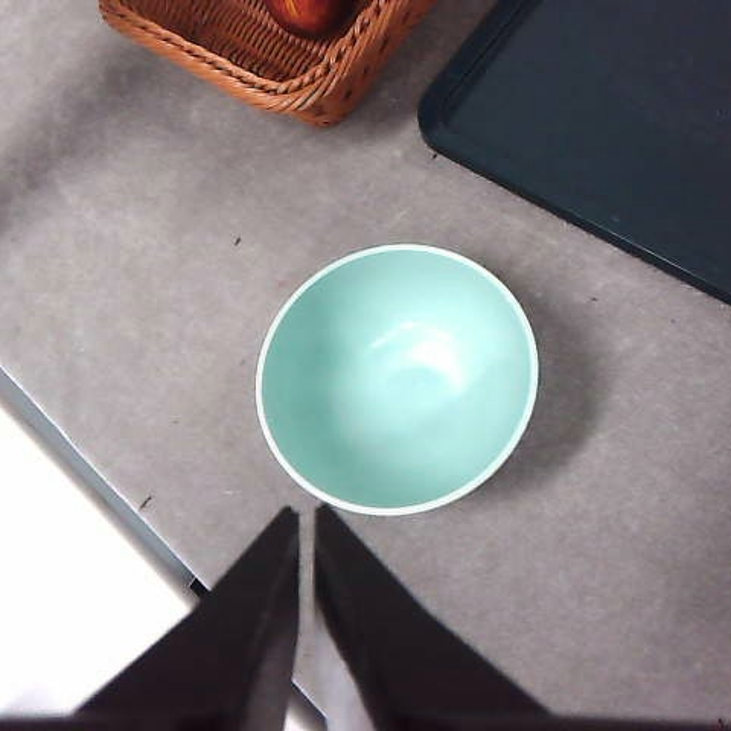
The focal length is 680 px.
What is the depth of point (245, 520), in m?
0.348
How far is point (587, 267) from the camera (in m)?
0.331
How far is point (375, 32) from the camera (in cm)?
34.1
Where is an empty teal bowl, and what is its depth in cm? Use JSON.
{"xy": [398, 379], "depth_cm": 34.1}
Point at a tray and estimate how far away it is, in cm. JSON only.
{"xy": [641, 124], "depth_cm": 34.0}
